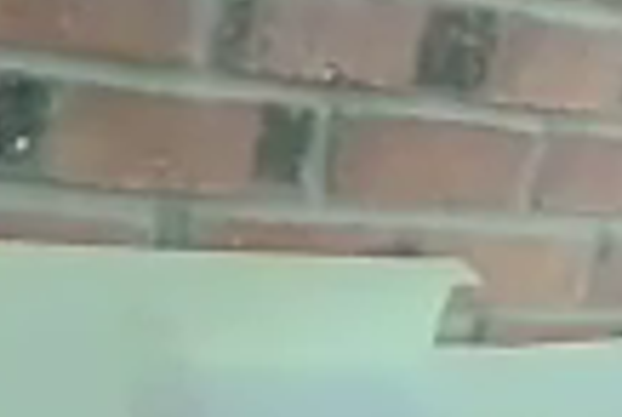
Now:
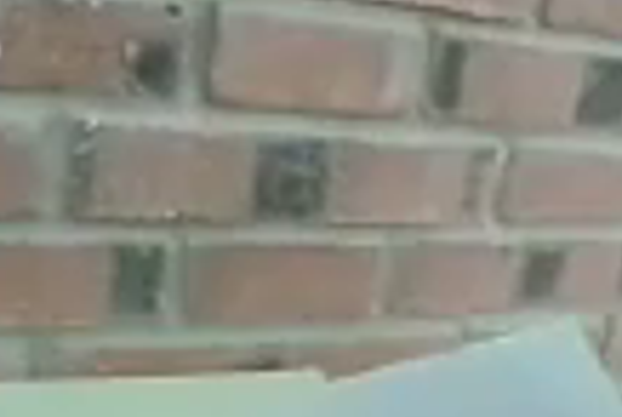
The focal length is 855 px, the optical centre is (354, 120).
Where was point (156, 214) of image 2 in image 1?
[314, 73]
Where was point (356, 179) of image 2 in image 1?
[522, 56]
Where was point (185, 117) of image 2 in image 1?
out of view
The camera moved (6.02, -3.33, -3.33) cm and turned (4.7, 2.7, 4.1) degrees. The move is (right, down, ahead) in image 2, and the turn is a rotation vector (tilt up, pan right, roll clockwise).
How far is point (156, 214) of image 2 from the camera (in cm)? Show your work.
Same point in image 1: (314, 73)
Lens distortion: small
With the camera's turn undone = (314, 73) rotated by (-4.7, -2.7, -4.1) degrees = (273, 148)
Parallax in x = 273 - 156 = 117 px
Pixels from centre = 273 - 354 = -81 px
Depth = (focal length * move right - pixels from centre * move ahead) / parallax = (855 * 6.02 - (-81) * (-3.33)) / 117 = (5147.1 - 269.73) / 117 = 4877.37 / 117 = 41.7 cm
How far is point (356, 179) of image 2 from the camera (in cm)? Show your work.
Same point in image 1: (522, 56)
Lens distortion: small
With the camera's turn undone = (522, 56) rotated by (-4.7, -2.7, -4.1) degrees = (478, 116)
Parallax in x = 478 - 356 = 122 px
Pixels from centre = 478 - 354 = 124 px
Depth = (focal length * move right - pixels from centre * move ahead) / parallax = (855 * 6.02 - 124 * (-3.33)) / 122 = (5147.1 - (-412.92)) / 122 = 5560.02 / 122 = 45.6 cm
